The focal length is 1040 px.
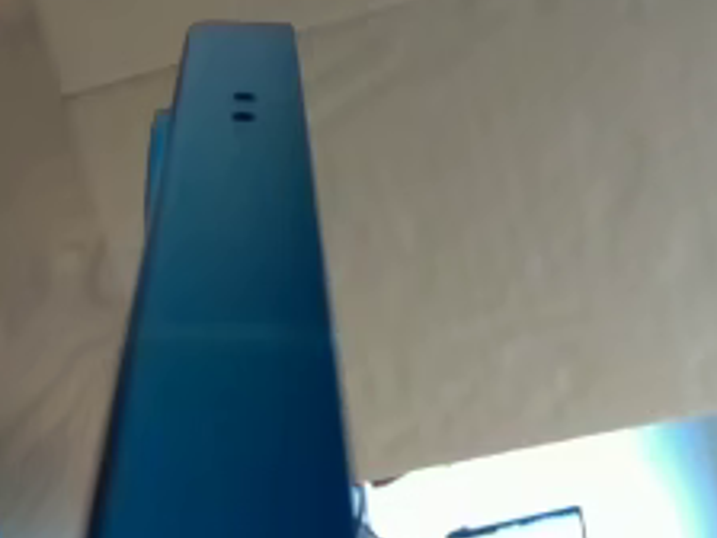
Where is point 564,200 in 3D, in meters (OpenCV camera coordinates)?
(0.167, -0.058, 0.892)

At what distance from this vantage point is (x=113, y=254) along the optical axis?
915 mm

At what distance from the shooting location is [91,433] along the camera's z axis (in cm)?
74.8

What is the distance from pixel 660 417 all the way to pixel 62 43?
0.61m

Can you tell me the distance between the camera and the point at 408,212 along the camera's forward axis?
0.90 m

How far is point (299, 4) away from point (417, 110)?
13.1 centimetres

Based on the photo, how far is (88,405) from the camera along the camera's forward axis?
0.76 metres

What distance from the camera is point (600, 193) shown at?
2.920ft

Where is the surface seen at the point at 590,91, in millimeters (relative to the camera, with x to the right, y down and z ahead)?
(183, -144, 863)

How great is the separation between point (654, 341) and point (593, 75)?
0.774 ft

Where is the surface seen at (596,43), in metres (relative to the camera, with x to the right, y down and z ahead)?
(0.186, -0.181, 0.851)

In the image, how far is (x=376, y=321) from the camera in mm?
933

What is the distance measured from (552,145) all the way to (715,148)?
0.13 m

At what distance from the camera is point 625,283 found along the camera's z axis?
0.91 metres

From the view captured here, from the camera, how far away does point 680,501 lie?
3.60 m

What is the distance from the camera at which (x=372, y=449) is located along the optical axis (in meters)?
0.97
